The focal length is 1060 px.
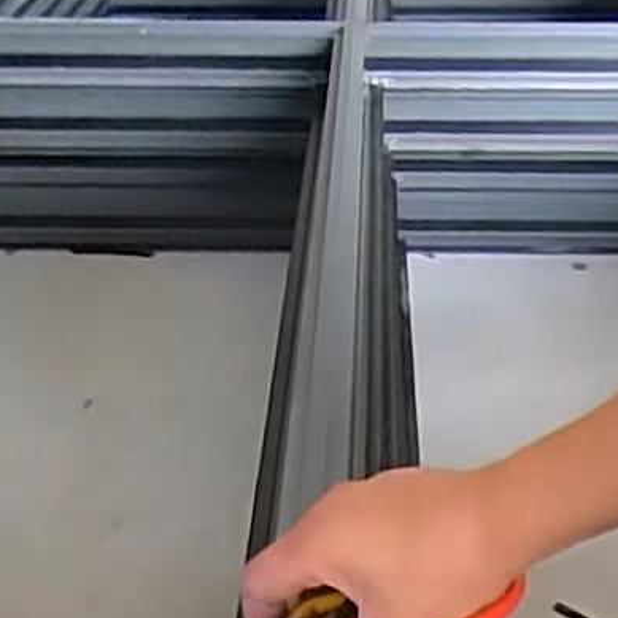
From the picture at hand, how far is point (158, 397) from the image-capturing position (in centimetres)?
116.0

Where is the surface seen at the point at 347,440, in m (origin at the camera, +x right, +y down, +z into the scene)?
(0.030, 0.104, 0.830)

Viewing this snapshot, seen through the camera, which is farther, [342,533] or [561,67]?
[561,67]

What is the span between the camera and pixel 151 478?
1.014 m

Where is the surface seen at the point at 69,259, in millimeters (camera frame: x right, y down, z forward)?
(-337, -68, 1513)

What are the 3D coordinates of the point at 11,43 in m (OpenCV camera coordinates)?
(-0.365, -0.324, 1.348)

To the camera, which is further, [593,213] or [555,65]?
[593,213]

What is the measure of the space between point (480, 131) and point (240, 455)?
597mm

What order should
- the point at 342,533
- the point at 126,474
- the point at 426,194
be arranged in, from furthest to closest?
the point at 426,194, the point at 126,474, the point at 342,533

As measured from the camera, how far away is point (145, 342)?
127.5 cm

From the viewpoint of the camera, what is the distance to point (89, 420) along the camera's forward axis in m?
1.177

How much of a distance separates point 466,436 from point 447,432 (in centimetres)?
2.3

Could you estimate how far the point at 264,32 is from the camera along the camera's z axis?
4.389 feet

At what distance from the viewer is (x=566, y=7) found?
8.053 feet

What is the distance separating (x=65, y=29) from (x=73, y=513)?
2.045ft

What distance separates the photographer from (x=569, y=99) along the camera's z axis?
1.360 meters

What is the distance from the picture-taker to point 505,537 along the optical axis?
16.10 inches

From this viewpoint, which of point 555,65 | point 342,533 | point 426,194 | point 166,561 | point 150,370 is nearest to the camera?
point 342,533

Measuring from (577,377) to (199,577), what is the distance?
1.851 feet

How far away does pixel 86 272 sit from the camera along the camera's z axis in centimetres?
151.0

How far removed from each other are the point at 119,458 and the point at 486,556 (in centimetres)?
71.1

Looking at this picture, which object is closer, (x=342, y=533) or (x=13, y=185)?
(x=342, y=533)

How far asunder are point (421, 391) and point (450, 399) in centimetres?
3.6
